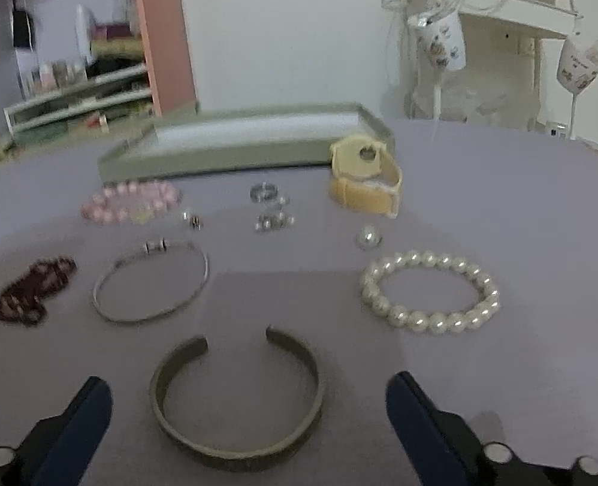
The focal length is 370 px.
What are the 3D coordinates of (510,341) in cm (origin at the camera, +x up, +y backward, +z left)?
(-4.4, -15.1, -10.3)

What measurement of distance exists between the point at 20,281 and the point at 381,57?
3.112ft

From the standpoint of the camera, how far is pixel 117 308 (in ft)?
0.590

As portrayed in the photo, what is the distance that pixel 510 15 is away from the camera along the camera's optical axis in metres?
0.537

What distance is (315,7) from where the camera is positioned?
818 millimetres

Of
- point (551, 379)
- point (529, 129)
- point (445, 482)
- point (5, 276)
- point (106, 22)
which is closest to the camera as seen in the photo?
point (445, 482)

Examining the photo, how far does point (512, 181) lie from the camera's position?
1.058 ft

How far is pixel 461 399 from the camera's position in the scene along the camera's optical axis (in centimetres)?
12.7

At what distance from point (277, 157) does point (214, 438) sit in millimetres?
266

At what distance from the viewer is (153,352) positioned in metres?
0.153

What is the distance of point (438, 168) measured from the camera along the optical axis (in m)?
0.343

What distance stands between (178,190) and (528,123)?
2.416 ft

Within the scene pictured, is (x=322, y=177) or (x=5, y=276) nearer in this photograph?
(x=5, y=276)

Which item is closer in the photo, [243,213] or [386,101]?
[243,213]

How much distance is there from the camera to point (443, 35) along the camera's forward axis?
0.531m

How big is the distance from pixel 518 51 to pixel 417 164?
835 millimetres

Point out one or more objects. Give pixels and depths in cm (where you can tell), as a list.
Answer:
- thin silver bangle [152, 280]
- olive cuff bangle [239, 406]
- cream watch [365, 172]: 30.7 cm
- grey tray [251, 136]
- pearl bracelet [431, 292]

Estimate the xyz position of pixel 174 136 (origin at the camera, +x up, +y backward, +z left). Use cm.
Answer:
(15.4, -49.0, 17.3)
